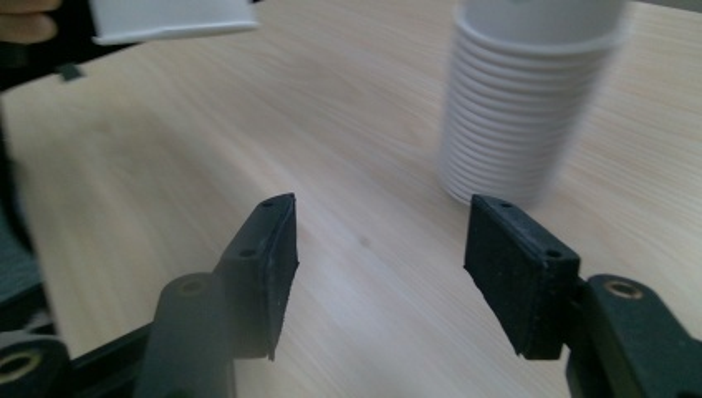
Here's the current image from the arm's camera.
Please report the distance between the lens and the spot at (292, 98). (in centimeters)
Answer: 31.7 centimeters
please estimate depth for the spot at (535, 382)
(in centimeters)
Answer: 15.1 centimeters
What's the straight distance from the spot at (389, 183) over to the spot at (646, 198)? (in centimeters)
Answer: 15.2 centimeters
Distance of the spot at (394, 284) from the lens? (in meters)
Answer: 0.186 meters
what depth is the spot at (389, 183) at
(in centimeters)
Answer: 23.7 centimeters
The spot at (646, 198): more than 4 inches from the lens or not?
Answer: yes
